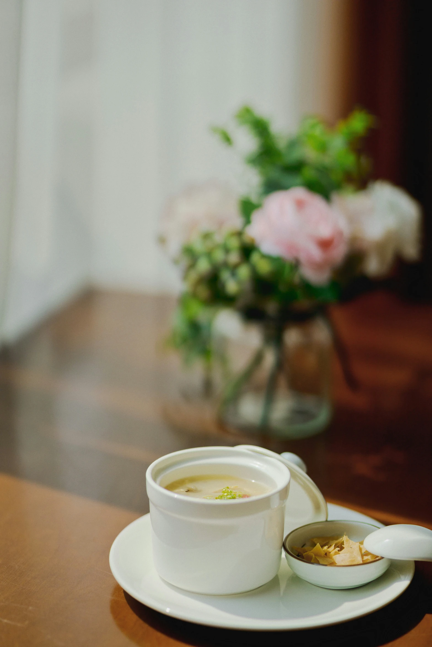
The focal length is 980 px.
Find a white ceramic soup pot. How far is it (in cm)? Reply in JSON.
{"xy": [217, 525], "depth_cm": 59.7}
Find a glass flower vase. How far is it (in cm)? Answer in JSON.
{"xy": [274, 375], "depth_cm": 99.4}
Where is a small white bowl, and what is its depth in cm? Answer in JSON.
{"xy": [333, 571], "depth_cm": 61.4}
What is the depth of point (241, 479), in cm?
66.1
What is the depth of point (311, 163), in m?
0.961
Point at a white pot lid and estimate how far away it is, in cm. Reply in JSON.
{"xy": [298, 494], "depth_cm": 67.3}
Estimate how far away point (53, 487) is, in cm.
81.6
